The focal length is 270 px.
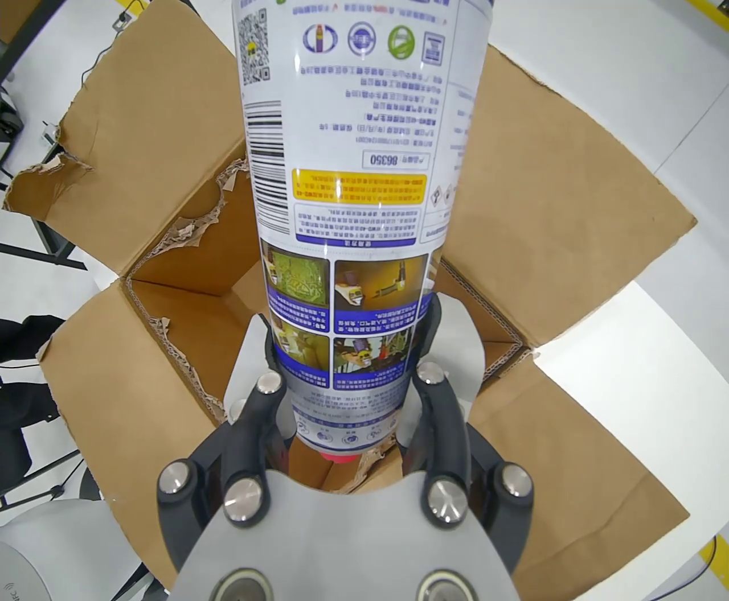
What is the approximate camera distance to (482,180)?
0.191 metres

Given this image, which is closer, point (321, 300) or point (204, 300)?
point (321, 300)

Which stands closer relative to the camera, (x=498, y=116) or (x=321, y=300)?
(x=321, y=300)

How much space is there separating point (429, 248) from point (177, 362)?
274 millimetres

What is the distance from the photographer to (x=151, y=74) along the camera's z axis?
22.4 cm

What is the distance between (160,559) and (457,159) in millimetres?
350

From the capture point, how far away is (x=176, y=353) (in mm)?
261

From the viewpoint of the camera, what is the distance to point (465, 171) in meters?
0.194

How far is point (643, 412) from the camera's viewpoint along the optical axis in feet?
1.018

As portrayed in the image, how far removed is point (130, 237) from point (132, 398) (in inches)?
6.07

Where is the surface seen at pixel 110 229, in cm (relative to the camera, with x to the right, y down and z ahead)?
(-24.6, -6.9, 25.6)

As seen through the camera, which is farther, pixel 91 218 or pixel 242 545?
pixel 91 218

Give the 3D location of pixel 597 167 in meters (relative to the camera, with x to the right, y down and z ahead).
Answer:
(0.148, -0.084, 0.164)

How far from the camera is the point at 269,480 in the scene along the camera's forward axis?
2.38 inches

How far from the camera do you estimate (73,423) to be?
241mm

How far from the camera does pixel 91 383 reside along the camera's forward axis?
0.813 ft

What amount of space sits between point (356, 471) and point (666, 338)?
1.294 ft

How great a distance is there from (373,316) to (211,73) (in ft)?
0.986

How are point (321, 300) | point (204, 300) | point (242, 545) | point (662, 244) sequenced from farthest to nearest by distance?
point (204, 300), point (662, 244), point (321, 300), point (242, 545)

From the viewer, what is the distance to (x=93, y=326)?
0.259m

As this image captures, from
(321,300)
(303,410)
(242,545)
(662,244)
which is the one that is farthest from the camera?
(662,244)

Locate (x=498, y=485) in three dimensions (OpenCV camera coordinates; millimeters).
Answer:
(33, 44, 65)

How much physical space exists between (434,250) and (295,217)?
4.1 cm
